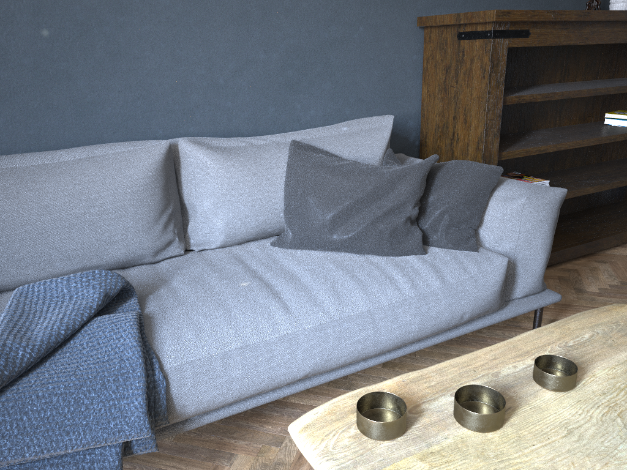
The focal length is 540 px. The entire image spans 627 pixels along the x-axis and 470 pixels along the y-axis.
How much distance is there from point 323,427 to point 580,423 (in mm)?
364

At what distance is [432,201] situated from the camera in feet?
5.98

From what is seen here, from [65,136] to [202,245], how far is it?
1.96 feet

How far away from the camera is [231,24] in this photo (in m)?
2.01

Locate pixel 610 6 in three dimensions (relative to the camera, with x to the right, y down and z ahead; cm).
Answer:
(147, -117, 268)

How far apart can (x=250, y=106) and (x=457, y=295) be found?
1.09 metres

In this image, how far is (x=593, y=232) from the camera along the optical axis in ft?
9.50

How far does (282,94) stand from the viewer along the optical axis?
218cm

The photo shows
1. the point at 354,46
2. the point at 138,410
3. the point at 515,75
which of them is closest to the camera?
the point at 138,410

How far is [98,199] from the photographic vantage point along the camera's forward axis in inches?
62.7

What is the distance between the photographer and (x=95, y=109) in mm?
1869

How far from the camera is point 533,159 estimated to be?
293 cm

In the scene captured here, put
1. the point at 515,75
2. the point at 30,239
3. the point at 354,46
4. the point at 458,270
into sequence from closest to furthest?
the point at 30,239 → the point at 458,270 → the point at 354,46 → the point at 515,75

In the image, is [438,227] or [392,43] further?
[392,43]

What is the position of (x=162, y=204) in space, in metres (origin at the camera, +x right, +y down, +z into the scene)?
(-0.48, -0.12, 1.73)

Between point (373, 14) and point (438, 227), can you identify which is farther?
point (373, 14)

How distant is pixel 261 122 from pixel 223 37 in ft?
1.14

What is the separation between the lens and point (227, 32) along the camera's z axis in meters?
2.01

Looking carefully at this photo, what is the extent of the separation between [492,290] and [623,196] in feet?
7.48

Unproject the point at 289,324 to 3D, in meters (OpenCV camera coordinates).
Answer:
(-0.06, 0.21, 1.43)

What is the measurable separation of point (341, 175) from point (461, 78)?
0.87 m

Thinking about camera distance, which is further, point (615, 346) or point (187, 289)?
point (187, 289)

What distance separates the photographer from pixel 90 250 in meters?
1.60
